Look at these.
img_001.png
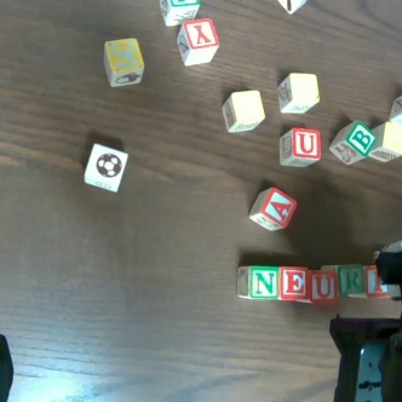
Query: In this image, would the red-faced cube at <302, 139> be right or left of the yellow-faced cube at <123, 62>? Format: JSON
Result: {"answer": "right"}
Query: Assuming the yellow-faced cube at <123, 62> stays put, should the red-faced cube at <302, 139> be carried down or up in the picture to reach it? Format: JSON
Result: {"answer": "up"}
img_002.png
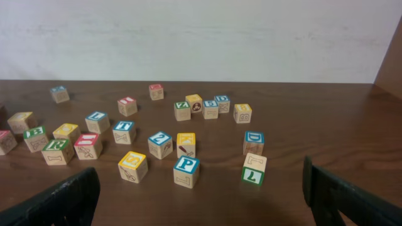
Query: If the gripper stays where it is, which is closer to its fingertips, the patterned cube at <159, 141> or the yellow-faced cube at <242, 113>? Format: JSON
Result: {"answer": "patterned cube"}
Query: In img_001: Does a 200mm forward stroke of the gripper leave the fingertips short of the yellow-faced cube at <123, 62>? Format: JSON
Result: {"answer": true}
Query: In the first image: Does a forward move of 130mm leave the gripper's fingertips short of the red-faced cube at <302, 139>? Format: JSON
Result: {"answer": true}
